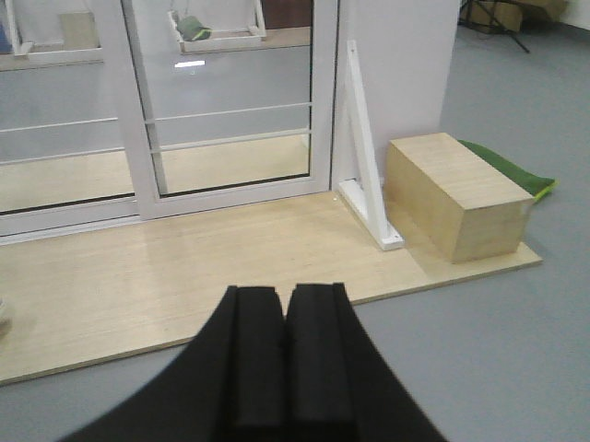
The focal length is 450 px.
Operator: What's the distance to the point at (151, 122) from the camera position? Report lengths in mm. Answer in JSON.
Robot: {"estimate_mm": 1483}
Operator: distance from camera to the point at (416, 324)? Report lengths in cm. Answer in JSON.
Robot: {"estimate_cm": 126.6}
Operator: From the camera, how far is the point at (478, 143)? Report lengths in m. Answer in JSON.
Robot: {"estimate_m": 2.223}
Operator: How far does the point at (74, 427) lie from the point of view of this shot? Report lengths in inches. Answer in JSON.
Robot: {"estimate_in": 35.4}
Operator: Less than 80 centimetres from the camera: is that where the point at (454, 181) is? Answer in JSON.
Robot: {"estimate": false}
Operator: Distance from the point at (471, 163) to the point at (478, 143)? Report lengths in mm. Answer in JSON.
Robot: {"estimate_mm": 733}
